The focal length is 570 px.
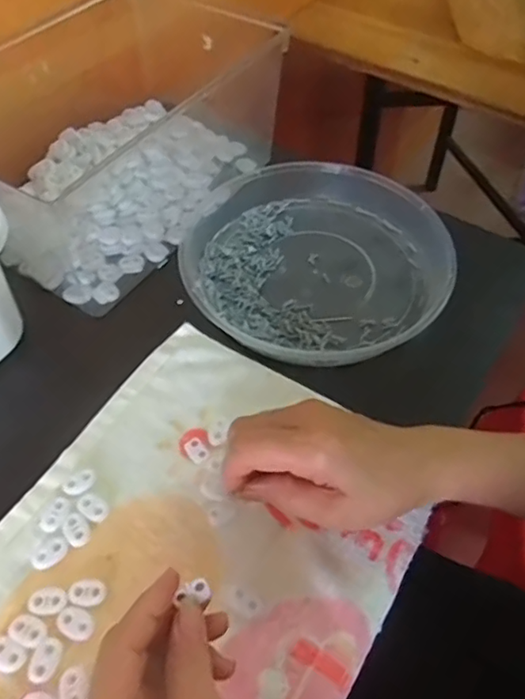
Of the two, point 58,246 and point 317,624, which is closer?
point 317,624

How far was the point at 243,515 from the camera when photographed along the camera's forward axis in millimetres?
390

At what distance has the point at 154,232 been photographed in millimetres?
543

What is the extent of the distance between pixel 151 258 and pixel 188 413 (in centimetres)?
16.9

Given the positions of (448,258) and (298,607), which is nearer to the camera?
(298,607)

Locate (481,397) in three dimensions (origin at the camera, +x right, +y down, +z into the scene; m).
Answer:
(0.570, 0.123, 1.484)

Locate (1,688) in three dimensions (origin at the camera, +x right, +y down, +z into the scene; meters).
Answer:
(-0.144, 0.186, 0.337)

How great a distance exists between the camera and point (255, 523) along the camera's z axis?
1.269 feet

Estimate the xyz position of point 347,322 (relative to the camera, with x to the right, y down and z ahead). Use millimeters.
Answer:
(74, -24, 495)

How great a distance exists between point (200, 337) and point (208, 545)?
0.17 meters

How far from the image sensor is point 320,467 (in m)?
0.32

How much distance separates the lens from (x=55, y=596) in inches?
14.22

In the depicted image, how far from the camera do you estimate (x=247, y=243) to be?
53.8cm

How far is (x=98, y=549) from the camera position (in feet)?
1.25

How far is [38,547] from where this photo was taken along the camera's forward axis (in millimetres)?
380

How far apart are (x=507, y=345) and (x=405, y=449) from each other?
1.24 meters

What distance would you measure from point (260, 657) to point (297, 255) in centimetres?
33.5

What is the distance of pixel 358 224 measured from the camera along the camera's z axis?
22.20 inches

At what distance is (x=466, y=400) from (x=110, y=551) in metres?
1.27

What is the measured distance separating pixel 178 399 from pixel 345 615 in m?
0.19

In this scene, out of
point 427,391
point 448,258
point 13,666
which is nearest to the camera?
point 13,666

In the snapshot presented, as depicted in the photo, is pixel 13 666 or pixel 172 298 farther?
pixel 172 298

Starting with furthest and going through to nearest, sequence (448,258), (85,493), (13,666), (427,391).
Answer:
(427,391) > (448,258) > (85,493) > (13,666)
